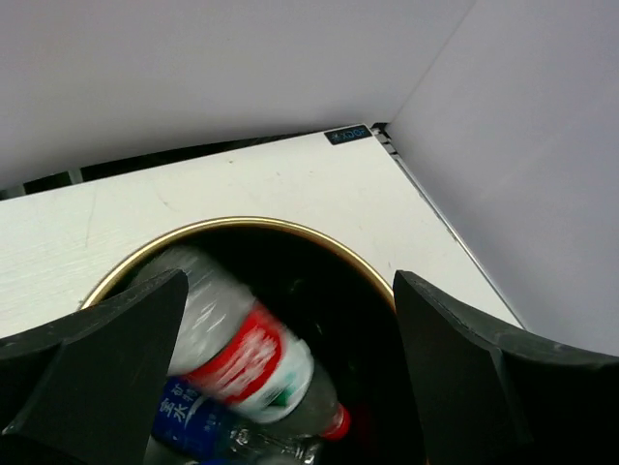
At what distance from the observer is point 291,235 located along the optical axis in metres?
0.273

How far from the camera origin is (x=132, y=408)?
0.105 m

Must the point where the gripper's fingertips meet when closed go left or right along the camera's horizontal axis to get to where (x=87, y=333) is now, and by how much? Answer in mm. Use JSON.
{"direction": "left", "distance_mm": 43}

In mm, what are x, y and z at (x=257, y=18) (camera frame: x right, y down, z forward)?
(-55, -270, 469)

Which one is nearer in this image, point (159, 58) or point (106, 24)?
point (106, 24)

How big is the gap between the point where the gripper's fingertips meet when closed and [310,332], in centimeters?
20.7

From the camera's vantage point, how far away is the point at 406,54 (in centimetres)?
64.9

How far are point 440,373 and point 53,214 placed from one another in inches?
20.89

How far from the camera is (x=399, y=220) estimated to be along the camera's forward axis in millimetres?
681

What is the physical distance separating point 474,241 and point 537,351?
0.733 metres

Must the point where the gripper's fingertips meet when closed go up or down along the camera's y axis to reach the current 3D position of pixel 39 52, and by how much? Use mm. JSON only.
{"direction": "up", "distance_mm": 204}

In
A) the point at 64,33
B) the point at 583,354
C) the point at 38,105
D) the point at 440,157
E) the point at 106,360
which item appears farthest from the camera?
the point at 440,157

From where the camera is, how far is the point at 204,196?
574 mm

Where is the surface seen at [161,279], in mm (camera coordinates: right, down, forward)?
(-49, 15, 131)

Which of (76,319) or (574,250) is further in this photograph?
(574,250)

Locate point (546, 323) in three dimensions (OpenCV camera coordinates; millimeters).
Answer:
(438, 155, 672)

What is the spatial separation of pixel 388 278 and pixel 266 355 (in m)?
0.382

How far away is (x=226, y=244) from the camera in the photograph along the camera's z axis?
276 millimetres

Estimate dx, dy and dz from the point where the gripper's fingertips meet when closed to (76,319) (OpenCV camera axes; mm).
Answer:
(-51, 4, -56)

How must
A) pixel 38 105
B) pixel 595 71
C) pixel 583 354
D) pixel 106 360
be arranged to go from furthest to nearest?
pixel 595 71 > pixel 38 105 > pixel 106 360 > pixel 583 354

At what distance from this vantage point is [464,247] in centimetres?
72.6

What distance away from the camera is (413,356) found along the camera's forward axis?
4.91 inches

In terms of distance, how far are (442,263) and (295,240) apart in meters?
0.461

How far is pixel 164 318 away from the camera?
0.129 m

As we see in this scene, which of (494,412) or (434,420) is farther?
(434,420)

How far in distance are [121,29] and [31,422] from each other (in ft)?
1.468

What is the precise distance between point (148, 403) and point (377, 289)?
0.613 ft
